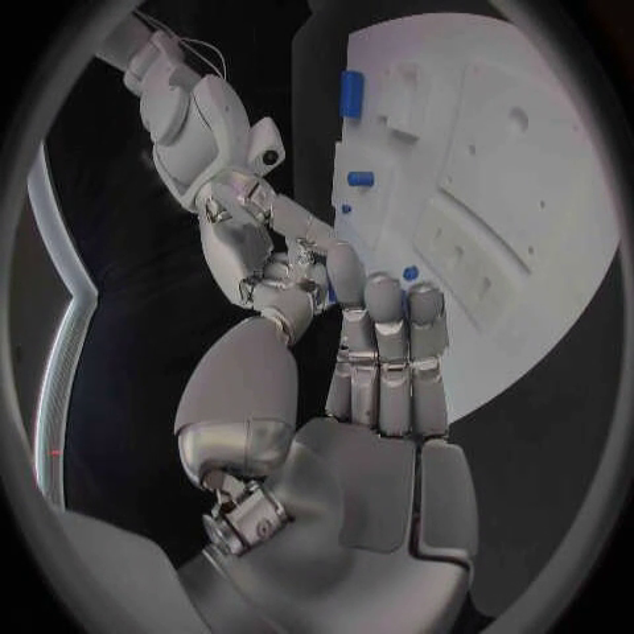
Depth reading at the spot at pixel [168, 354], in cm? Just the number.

64.8

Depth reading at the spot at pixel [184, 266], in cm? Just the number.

94.0

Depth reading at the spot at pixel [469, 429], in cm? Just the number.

17.5

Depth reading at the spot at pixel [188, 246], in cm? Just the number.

103.8

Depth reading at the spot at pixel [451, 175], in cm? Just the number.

12.3

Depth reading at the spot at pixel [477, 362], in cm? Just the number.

14.9

